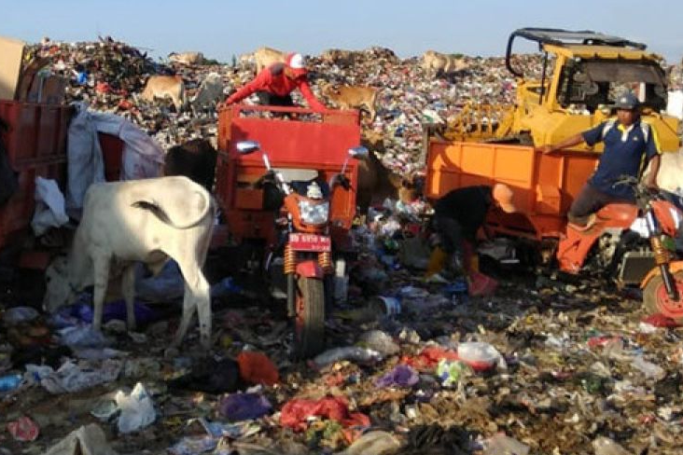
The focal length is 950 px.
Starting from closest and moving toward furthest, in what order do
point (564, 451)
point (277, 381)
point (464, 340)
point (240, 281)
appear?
point (564, 451)
point (277, 381)
point (464, 340)
point (240, 281)

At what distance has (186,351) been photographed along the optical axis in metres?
6.28

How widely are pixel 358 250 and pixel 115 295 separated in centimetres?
277

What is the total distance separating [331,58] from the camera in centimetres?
2418

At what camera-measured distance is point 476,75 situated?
2318 cm

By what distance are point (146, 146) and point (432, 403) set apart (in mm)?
3896

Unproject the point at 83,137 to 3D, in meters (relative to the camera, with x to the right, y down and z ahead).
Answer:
(-2.17, -0.76, 7.93)

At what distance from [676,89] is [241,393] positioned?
18888 mm

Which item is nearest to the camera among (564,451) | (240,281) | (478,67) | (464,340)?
(564,451)

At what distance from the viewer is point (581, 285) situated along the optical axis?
9201 mm

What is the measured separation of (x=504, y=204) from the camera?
893cm

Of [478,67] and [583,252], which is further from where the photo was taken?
[478,67]

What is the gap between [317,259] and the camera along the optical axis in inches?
246

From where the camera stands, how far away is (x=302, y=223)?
6.31m

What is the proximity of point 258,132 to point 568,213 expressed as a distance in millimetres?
2953

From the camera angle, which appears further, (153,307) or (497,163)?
(497,163)

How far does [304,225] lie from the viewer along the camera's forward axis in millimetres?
6308

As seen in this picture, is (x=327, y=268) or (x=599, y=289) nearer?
(x=327, y=268)

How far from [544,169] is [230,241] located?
3.08 meters

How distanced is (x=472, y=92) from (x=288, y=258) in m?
15.6

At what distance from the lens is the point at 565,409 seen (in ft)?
17.5

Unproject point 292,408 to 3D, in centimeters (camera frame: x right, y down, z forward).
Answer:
(-26, 94, 499)

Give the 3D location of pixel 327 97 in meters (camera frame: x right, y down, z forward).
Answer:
(-0.29, -2.63, 18.98)
